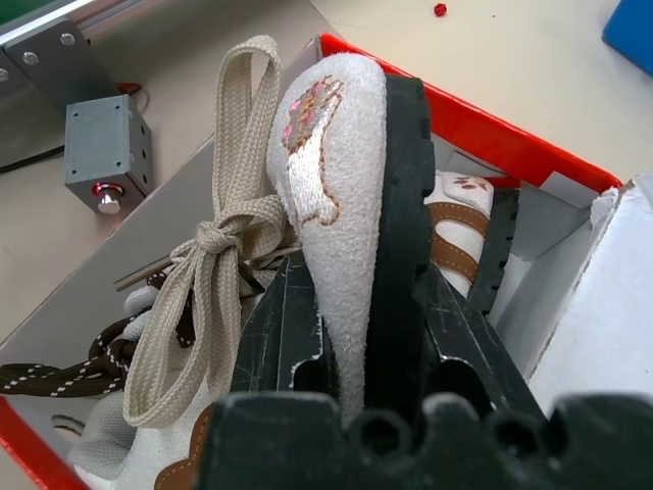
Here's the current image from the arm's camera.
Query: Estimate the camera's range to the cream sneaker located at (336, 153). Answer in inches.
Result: 2.7
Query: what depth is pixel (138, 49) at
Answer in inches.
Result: 12.0
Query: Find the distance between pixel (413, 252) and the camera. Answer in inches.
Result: 2.6
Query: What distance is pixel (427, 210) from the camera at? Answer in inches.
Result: 2.7
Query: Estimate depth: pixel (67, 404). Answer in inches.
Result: 5.4
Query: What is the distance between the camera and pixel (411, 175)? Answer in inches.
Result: 2.7
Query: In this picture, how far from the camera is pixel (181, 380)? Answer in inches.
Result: 3.8
